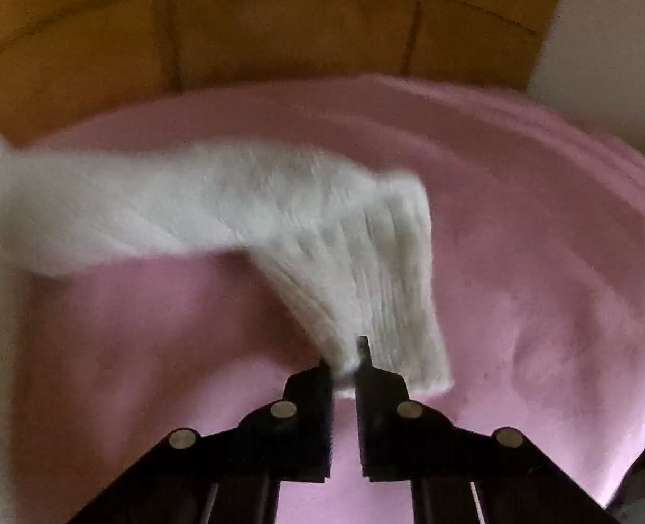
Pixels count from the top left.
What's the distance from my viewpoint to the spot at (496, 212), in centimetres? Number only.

22.0

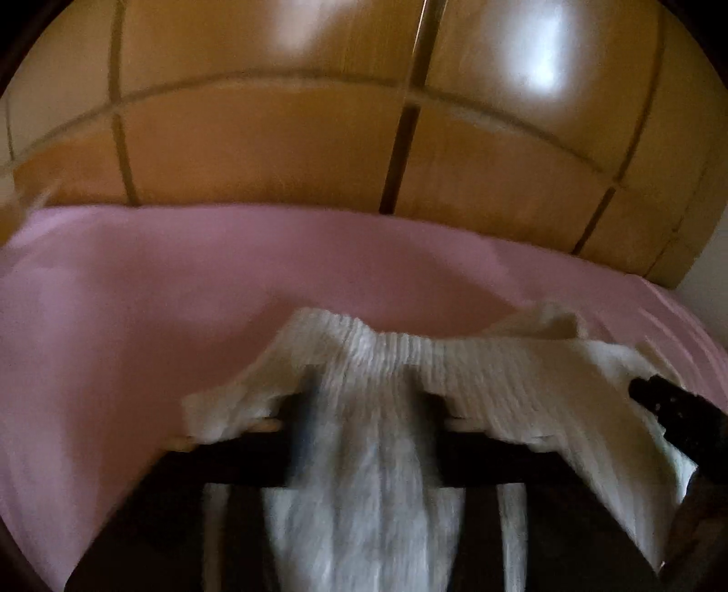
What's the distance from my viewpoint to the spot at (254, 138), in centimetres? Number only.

25.7

